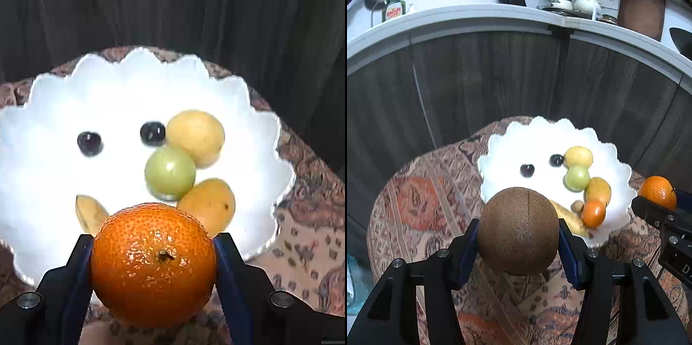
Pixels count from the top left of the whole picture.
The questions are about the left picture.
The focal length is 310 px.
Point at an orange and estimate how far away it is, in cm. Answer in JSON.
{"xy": [153, 263], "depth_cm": 9.5}
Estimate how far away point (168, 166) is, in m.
0.275
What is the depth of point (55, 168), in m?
0.315
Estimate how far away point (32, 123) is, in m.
0.313
